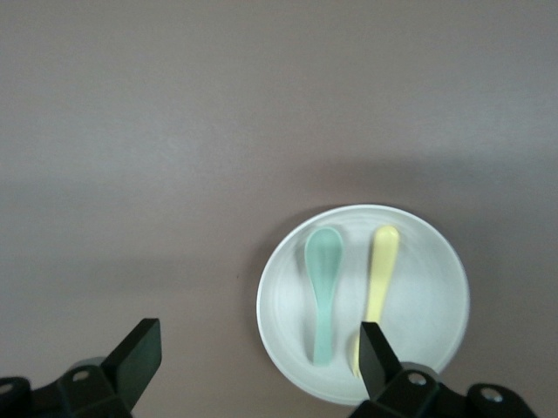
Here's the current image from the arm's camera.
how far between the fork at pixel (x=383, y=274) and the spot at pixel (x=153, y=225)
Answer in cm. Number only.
22.8
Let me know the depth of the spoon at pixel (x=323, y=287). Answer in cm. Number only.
32.9
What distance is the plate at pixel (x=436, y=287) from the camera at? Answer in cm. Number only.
33.0
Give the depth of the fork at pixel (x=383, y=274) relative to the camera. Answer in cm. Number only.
32.7
